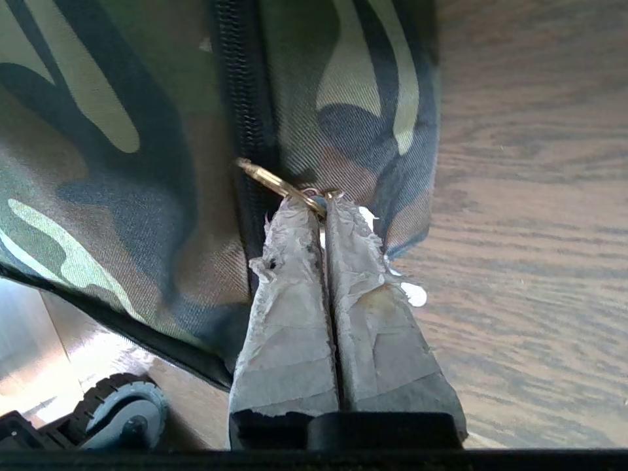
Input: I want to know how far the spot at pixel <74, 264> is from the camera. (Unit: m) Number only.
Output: 0.241
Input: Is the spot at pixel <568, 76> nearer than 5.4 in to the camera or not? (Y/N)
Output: N.
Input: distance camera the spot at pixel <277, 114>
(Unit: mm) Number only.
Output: 143
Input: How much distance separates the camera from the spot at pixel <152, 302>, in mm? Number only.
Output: 210
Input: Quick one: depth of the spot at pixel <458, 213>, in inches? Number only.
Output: 11.0
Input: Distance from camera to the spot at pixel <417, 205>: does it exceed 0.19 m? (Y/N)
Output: Y.
